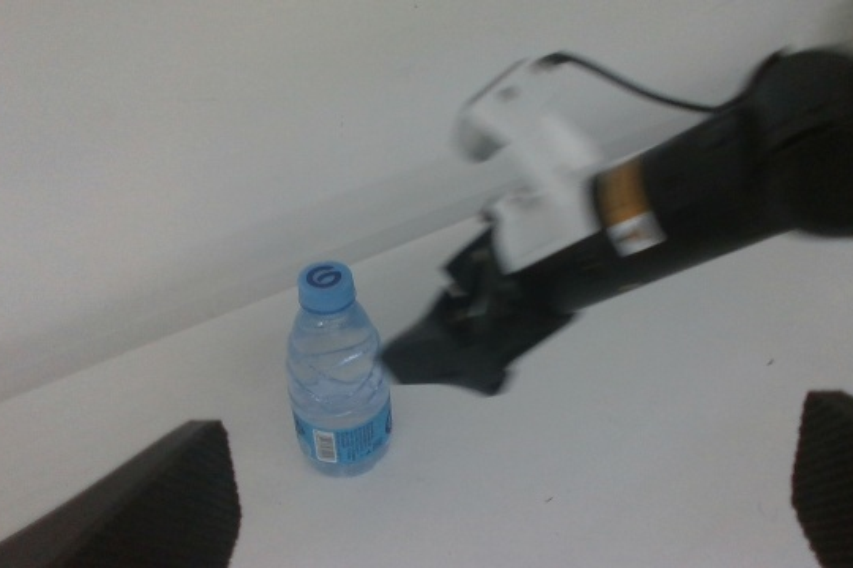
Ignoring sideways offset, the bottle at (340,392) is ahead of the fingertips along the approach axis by 29.2 centimeters.
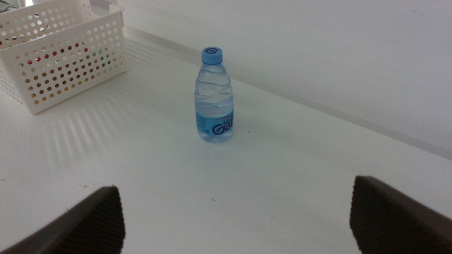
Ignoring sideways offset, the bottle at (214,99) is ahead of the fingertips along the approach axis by 39.5 centimeters.
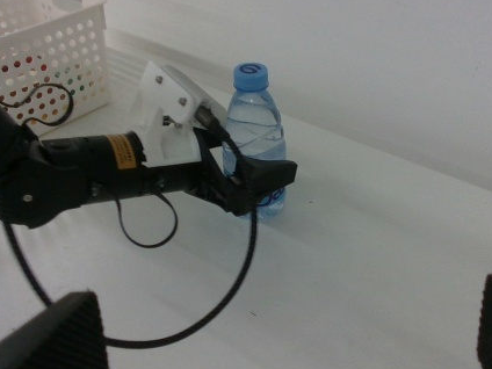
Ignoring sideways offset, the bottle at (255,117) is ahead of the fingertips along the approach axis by 39.1 centimeters.
